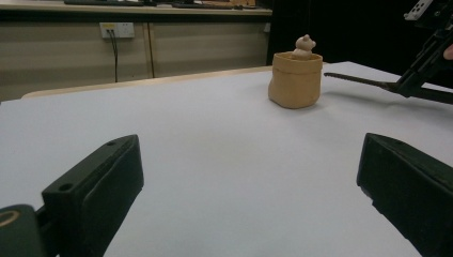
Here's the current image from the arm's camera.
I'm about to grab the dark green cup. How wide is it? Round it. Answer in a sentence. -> I can't tell, because I don't see any dark green cup.
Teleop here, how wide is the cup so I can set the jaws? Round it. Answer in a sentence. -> A grasp on the cup requires a jaw opening of about 7 cm.
